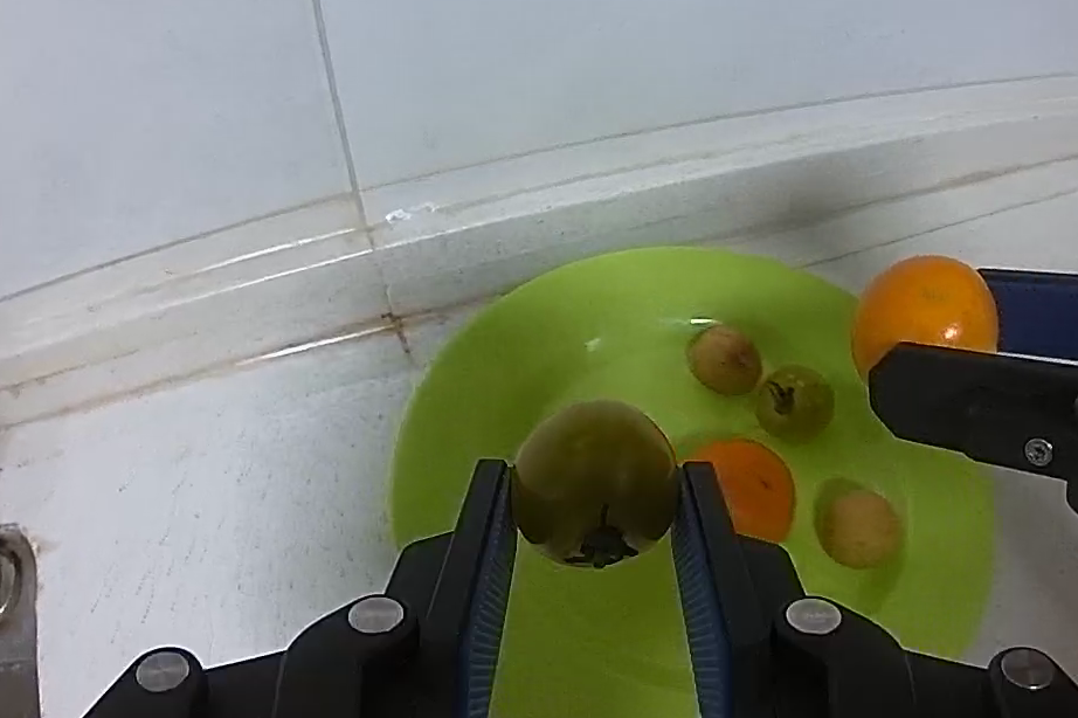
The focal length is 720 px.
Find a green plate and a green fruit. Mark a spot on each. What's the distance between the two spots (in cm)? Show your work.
Green plate: at (483, 395), depth ≈ 26.8 cm
Green fruit: at (593, 482), depth ≈ 10.9 cm
Difference across the image ≈ 4.2 cm
Depth difference = 26.8 - 10.9 = 15.9 cm
Distance = √(difference across the image² + depth difference²) = √(4.2² + 15.9²) = 16.4 cm
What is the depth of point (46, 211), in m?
0.22
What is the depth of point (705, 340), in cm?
27.6
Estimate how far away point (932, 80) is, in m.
0.35
